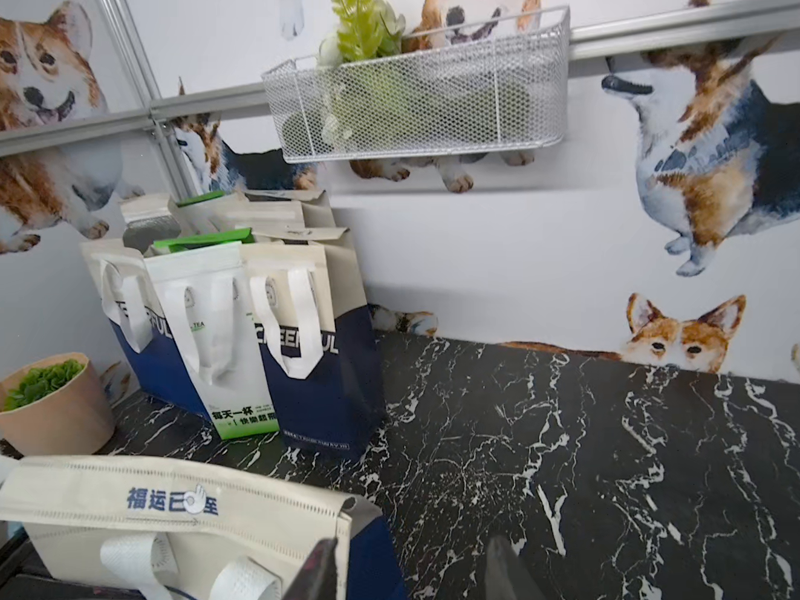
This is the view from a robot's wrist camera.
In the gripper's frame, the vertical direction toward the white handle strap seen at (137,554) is down.
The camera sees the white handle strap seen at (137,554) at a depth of 21.7 cm.
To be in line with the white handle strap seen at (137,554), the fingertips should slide 14.9 cm left.
